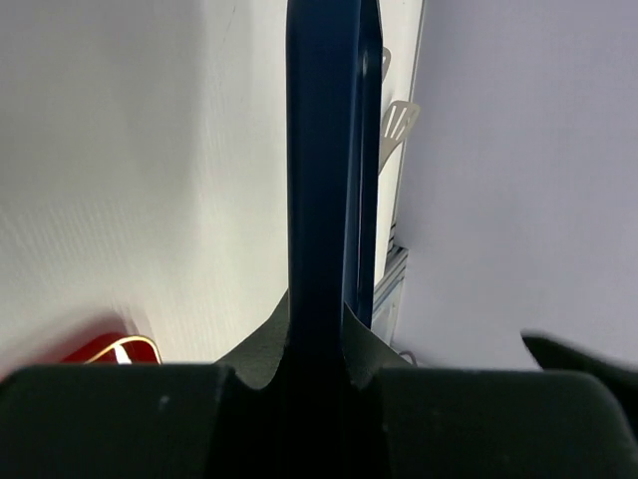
Prompt: How far off is the lid at (321, 150) from whoever took this picture?
Response: 73 millimetres.

Prompt: how far away is the lid at (321, 150) from the surface at (416, 259)
Response: 774 millimetres.

Prompt: Out of the surface at (117, 319) and the surface at (575, 34), which is closer in?
Response: The surface at (117, 319).

